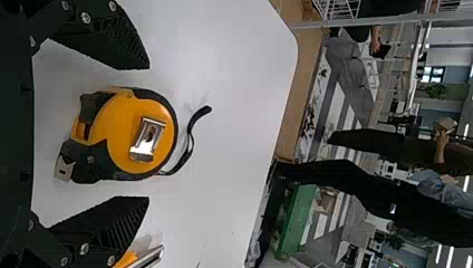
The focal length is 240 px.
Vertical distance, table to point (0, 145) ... 0.074 metres.
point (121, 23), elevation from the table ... 0.029 metres.
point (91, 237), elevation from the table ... 0.068 metres.
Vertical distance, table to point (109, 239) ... 0.063 metres.
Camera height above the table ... 0.206 metres.
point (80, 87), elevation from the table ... 0.000 metres.
